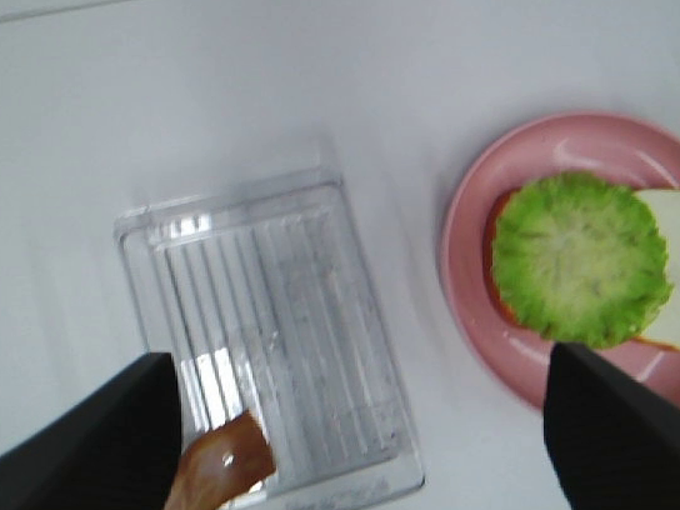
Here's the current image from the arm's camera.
The z-distance from the camera to the spot at pixel x=619, y=121 is 0.40 metres.
Measured from the camera, the spot at pixel x=393, y=273 is 0.41 metres away.
By my estimate, the spot at pixel x=153, y=21 is 0.41 metres from the camera.
The picture puts the spot at pixel x=209, y=281 at a depth of 0.40 metres.
The real-world distance between the spot at pixel x=350, y=5 and the spot at pixel x=153, y=21 is approximately 0.13 metres.
As the crow flies, the spot at pixel x=454, y=131 to the spot at pixel x=209, y=281 is 0.19 metres.
The range from the camera to the spot at pixel x=133, y=424 is 0.10 metres.
